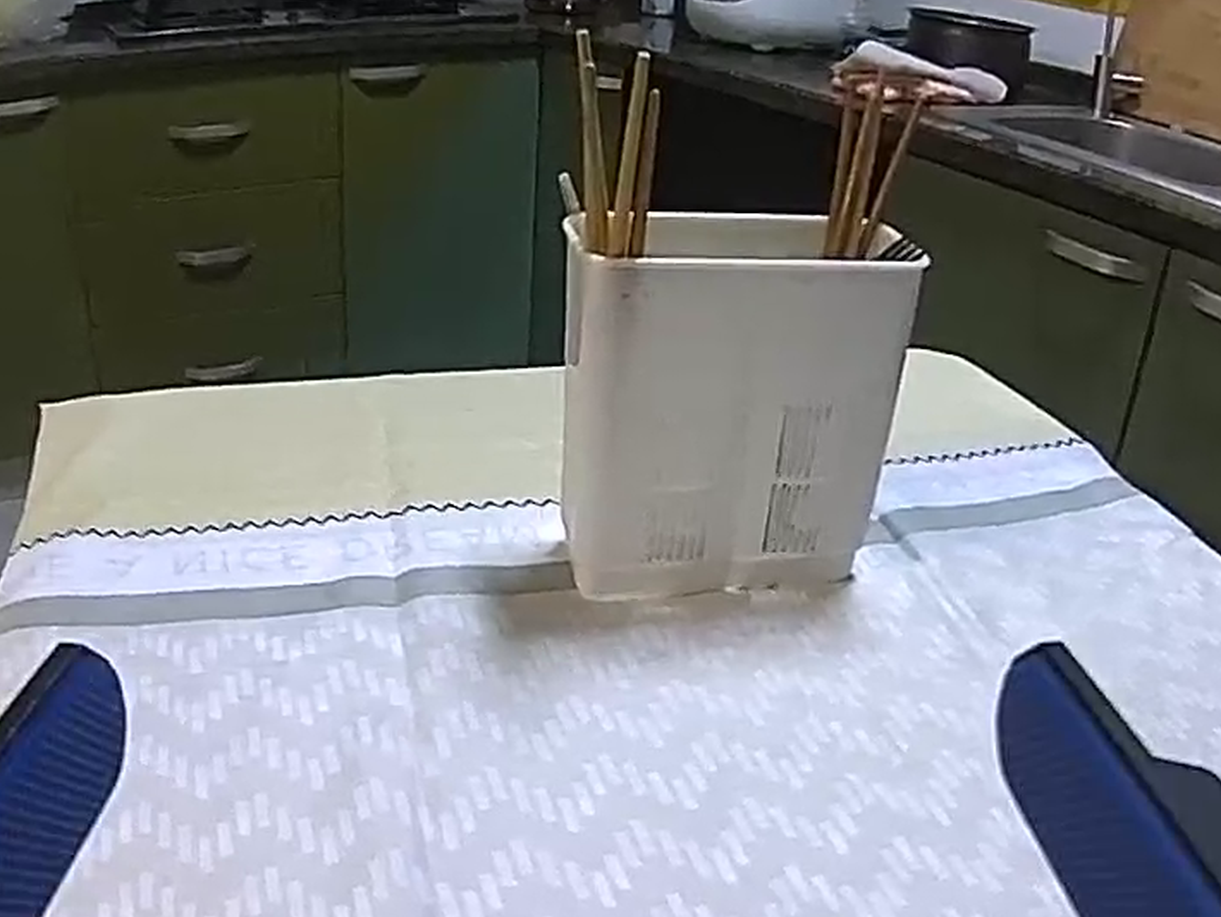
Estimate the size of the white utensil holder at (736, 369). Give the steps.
Real size ≈ 16.5 cm
Edges: (745, 215), (745, 587)
Size in the image = 587 − 215 = 372 px
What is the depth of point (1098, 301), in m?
1.01
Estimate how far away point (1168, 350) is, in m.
0.94
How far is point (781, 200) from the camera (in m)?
1.44
